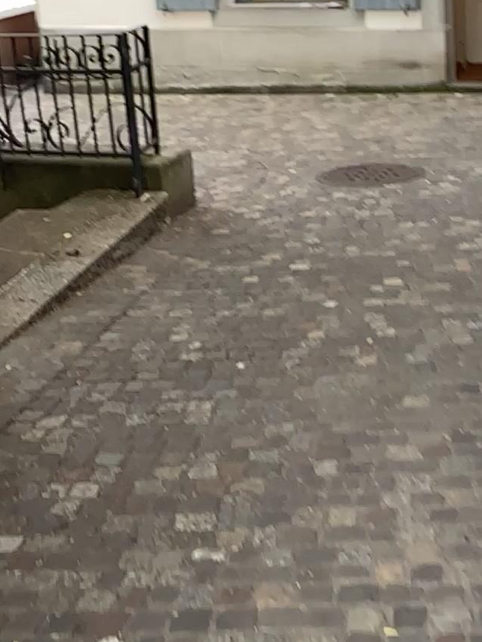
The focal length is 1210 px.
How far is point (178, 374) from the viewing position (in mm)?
4672

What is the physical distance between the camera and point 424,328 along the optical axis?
192 inches

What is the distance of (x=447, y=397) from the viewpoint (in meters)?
4.17

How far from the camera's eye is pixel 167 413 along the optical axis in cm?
429

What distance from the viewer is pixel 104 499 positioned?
146 inches
